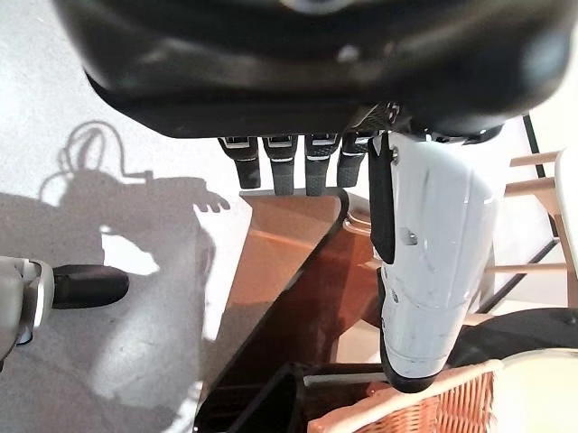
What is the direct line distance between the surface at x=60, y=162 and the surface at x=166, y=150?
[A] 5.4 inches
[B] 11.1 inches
[A] 5.4 inches
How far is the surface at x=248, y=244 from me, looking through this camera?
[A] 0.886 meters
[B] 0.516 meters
[B] 0.516 meters
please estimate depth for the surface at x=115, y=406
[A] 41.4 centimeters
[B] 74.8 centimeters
[A] 41.4 centimeters
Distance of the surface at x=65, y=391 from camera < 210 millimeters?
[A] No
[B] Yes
[A] No
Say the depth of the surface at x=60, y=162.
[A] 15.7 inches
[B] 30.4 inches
[A] 15.7 inches
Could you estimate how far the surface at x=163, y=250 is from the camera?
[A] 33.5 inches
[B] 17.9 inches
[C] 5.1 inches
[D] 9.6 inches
[B] 17.9 inches
